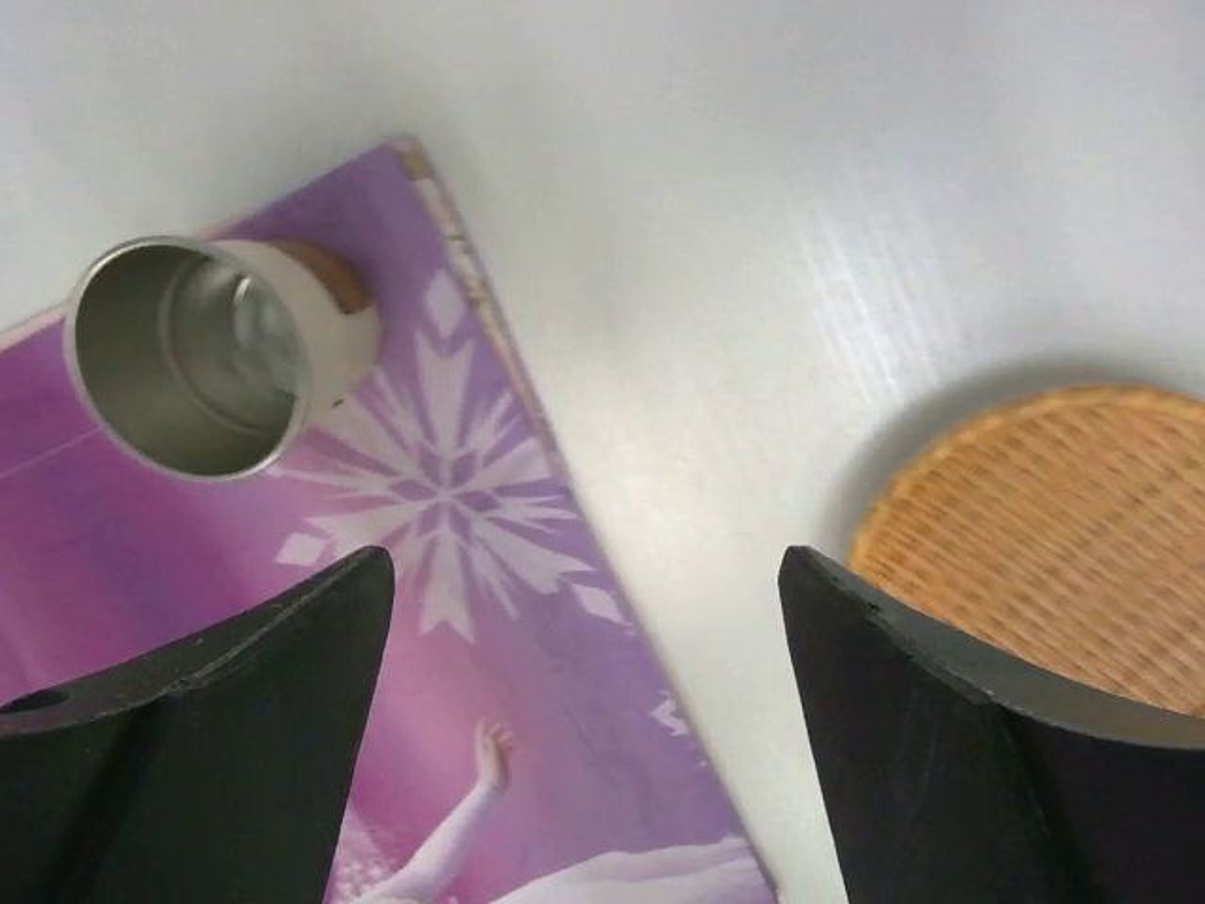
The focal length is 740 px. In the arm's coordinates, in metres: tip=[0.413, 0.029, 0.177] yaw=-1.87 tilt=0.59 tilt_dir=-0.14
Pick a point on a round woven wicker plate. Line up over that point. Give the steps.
Round woven wicker plate: pixel (1044, 528)
Where the gripper would land: (629, 395)
Error right in the picture ≈ 0.169 m
Error up in the picture ≈ -0.048 m
Picture right, in the arm's axes = (cos(yaw), sin(yaw)) = (cos(-1.87), sin(-1.87)) = (-0.295, -0.956)
Picture up, in the arm's axes = (-sin(yaw), cos(yaw)) = (0.956, -0.295)
Move = error right · picture right + error up · picture up = 0.169 · (-0.295, -0.956) + (-0.048) · (0.956, -0.295) = (-0.096, -0.147) m
Target = tip + move = (0.413, 0.029) + (-0.096, -0.147) = (0.317, -0.118) m
Length of the move = √((-0.096)² + (-0.147)²) = 0.176 m
Lined up before the move (within 0.02 m)? 0.176 ≥ 0.02, so no
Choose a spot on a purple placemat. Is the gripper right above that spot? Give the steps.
Purple placemat: pixel (516, 645)
Where the gripper would land: (629, 395)
Error right in the picture ≈ -0.050 m
Error up in the picture ≈ -0.120 m
Picture right, in the arm's axes = (cos(yaw), sin(yaw)) = (cos(-1.87), sin(-1.87)) = (-0.295, -0.956)
Picture up, in the arm's axes = (-sin(yaw), cos(yaw)) = (0.956, -0.295)
Move = error right · picture right + error up · picture up = -0.050 · (-0.295, -0.956) + (-0.120) · (0.956, -0.295) = (-0.100, 0.083) m
Target = tip + move = (0.413, 0.029) + (-0.100, 0.083) = (0.313, 0.112) m
Length of the move = √((-0.100)² + 0.083²) = 0.130 m
Lined up (within 0.02 m)? 0.130 ≥ 0.02, so no
